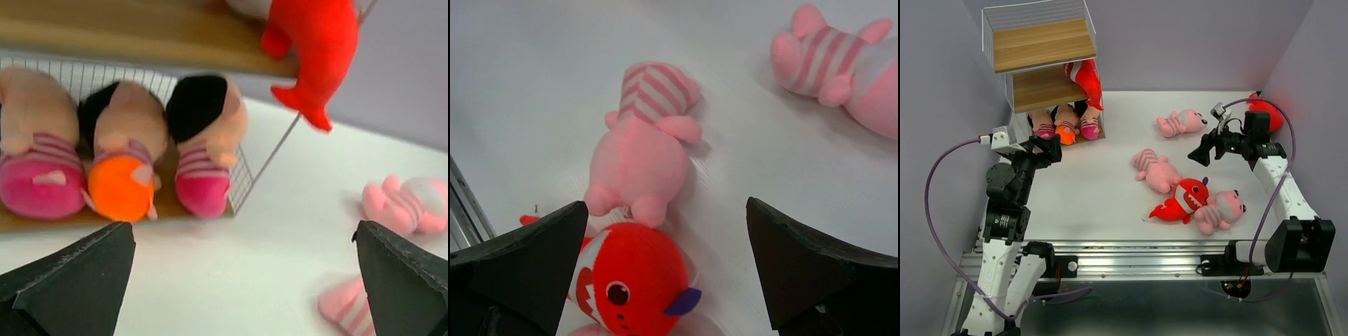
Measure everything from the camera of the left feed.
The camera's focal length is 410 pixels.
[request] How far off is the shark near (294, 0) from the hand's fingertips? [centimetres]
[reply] Approx. 24.4 cm.
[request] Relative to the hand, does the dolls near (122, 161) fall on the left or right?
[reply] Left.
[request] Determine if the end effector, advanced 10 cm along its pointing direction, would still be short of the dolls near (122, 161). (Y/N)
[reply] Y.
